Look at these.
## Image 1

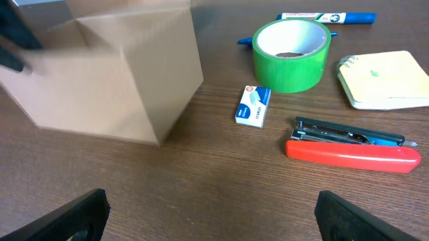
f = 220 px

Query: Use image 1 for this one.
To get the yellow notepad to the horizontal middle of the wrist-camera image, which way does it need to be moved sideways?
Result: Left.
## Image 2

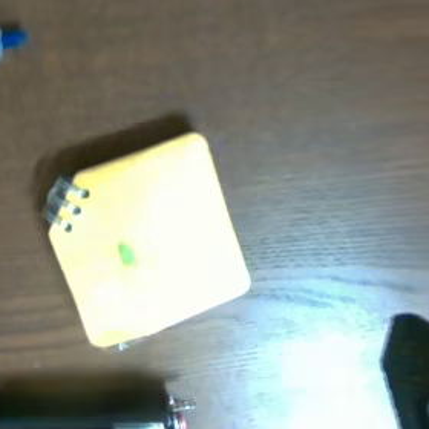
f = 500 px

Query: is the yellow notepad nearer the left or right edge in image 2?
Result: Left.
